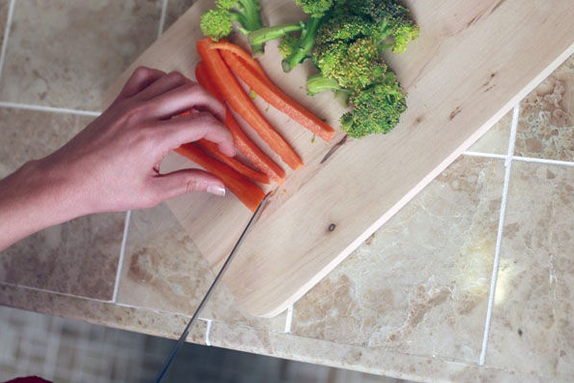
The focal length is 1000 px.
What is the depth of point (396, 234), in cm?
73.3
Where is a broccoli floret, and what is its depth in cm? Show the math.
Pixel: (371, 20)
Opposite edges: (323, 21), (414, 20)
Apparent size = √((414 − 323)² + (21 − 20)²) = 91 px
Actual size ≈ 6.3 cm
Distance from the camera = focal length × actual size / apparent size = 1000 × 6.3 / 91 = 69.2 cm
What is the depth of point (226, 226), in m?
0.737
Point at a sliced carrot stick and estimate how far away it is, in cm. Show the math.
Pixel: (244, 103)
Opposite edges: (196, 43), (297, 168)
Apparent size = √((297 − 196)² + (168 − 43)²) = 161 px
Actual size ≈ 11.8 cm
Distance from the camera = focal length × actual size / apparent size = 1000 × 11.8 / 161 = 73.3 cm
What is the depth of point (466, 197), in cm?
72.4
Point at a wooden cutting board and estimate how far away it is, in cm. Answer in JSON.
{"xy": [442, 72], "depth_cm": 69.9}
